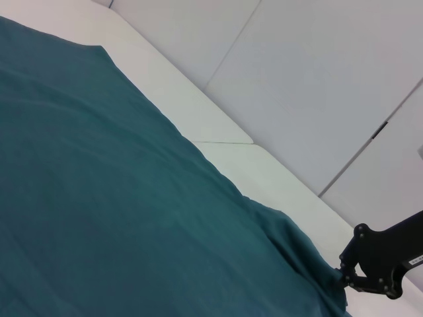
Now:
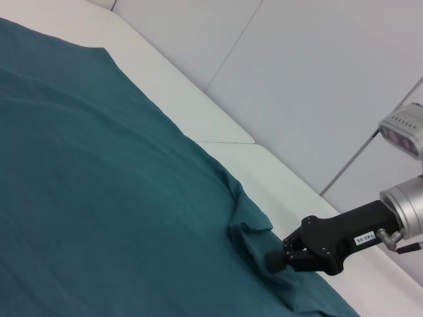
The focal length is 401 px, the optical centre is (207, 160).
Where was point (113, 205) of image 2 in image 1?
[109, 208]
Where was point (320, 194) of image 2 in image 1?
[319, 195]
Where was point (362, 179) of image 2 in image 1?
[361, 181]
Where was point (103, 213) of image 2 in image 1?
[99, 216]
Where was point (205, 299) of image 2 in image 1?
[202, 305]
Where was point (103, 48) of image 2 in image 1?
[101, 46]
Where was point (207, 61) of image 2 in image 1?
[205, 59]
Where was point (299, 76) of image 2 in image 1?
[299, 76]
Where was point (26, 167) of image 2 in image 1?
[20, 169]
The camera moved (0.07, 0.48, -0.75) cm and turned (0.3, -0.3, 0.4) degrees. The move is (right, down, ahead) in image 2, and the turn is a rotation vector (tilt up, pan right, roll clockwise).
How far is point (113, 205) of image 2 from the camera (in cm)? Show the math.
In image 1: (109, 208)
Lens distortion: small
With the camera's turn undone = (109, 208) rotated by (-0.3, 0.3, -0.4) degrees = (112, 211)
Parallax in y = 211 - 205 = 6 px, too small to triangulate
Estimated depth: about 40.6 cm
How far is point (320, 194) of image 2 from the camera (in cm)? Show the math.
In image 1: (319, 195)
Lens distortion: small
With the camera's turn undone = (319, 195) rotated by (-0.3, 0.3, -0.4) degrees = (322, 196)
Parallax in x = 322 - 320 = 2 px, too small to triangulate
Estimated depth: about 85.5 cm
